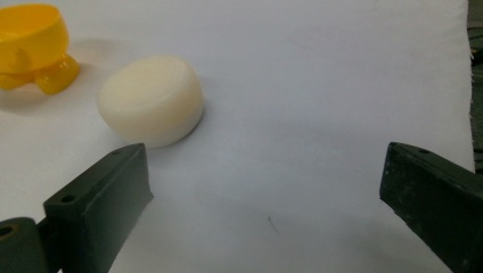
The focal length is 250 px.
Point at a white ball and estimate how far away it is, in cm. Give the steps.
Pixel: (149, 97)
Opposite edges: (108, 124), (197, 80)
Span in pixels = √((197 − 108)² + (124 − 80)²) = 99 px
Actual span ≈ 6.0 cm
Distance = focal length × actual span ÷ span in pixels = 250 × 6.0 ÷ 99 = 15.2 cm
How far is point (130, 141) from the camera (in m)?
0.16
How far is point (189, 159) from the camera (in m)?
0.15
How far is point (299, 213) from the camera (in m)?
0.12
